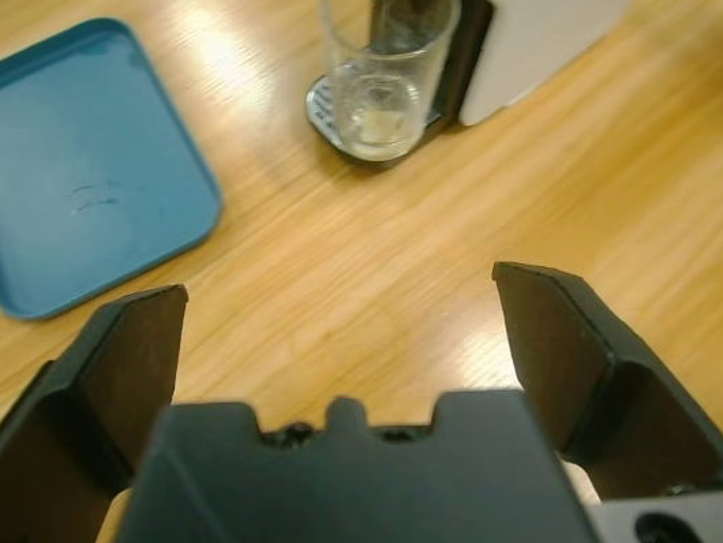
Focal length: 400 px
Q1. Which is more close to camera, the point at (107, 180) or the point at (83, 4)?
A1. the point at (107, 180)

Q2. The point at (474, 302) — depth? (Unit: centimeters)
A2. ~28.1 cm

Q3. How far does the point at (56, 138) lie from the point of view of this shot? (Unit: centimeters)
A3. ~32.1 cm

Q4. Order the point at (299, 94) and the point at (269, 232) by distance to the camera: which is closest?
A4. the point at (269, 232)

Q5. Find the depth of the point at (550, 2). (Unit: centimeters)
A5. ~26.4 cm

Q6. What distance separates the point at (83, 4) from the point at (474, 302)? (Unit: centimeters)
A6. ~43.5 cm

